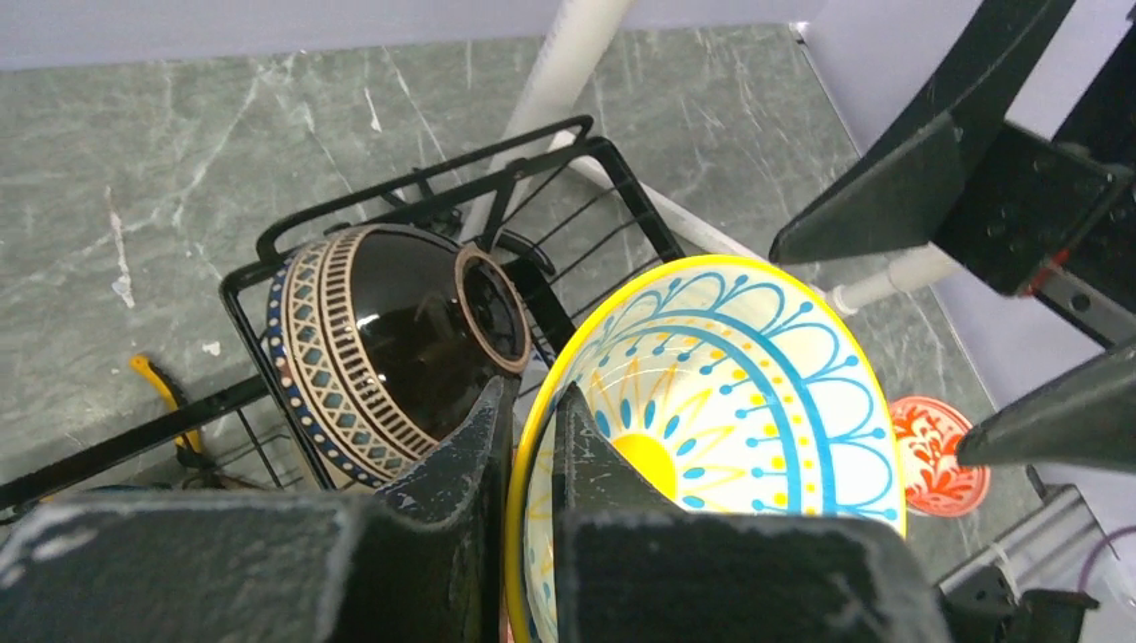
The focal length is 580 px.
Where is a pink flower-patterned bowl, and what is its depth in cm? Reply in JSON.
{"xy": [949, 488], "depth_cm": 56.4}
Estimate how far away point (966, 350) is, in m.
0.74
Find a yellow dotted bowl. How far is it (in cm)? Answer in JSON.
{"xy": [716, 362], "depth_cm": 17.4}
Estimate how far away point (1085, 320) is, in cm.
18.9
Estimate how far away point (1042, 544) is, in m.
0.66
